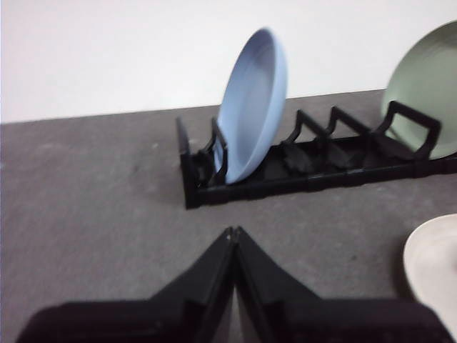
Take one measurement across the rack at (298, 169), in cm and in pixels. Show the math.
True size ≈ 34.1 cm
Opposite edges: (181, 163), (440, 130)
Size in the image = √((440 - 181)² + (163 - 130)²) = 261 px
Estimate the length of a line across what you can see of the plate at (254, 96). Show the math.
True size ≈ 17.5 cm
Opposite edges: (229, 183), (274, 36)
Size in the image = √((274 - 229)² + (183 - 36)²) = 154 px
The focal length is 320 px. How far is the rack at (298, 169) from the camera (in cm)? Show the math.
Distance = focal length · true size / size in the image = 320 · 34.1 / 261 = 41.8 cm
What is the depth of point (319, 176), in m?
0.424
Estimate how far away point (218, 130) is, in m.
0.417
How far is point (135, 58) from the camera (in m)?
0.674
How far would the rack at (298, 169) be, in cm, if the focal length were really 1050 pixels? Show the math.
Distance = focal length · true size / size in the image = 1050 · 34.1 / 261 = 137.2 cm
